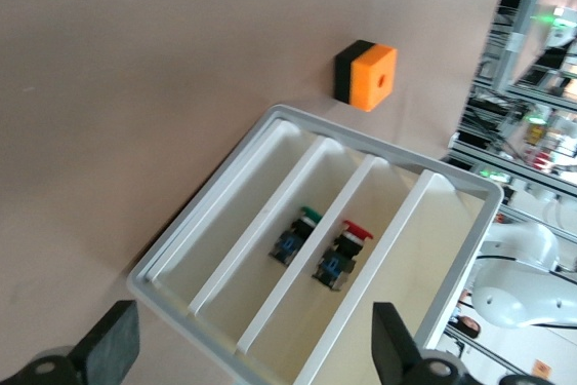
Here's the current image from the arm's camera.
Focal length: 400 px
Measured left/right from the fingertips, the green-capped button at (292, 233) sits 2.6 cm right.
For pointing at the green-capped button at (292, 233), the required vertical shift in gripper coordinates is down.
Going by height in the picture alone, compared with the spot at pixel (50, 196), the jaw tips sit lower.
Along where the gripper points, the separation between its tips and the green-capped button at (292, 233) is 33.5 cm.
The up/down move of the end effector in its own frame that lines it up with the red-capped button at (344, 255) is 5.5 cm down.
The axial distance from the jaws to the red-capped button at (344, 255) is 28.5 cm.
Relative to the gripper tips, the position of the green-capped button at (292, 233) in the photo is higher.
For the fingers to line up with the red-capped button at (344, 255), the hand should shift 8.4 cm right.
